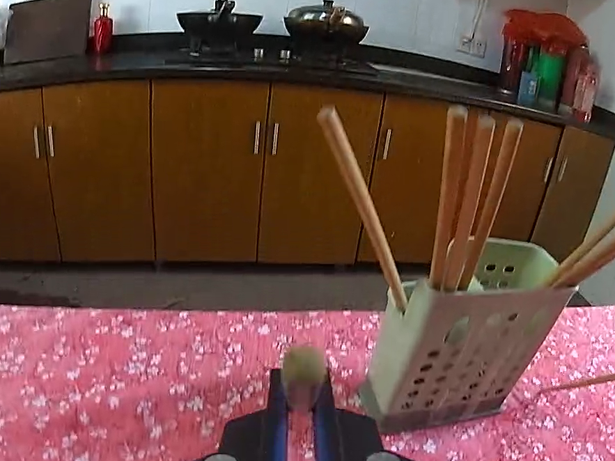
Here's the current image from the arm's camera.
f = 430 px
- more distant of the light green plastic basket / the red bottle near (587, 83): The red bottle.
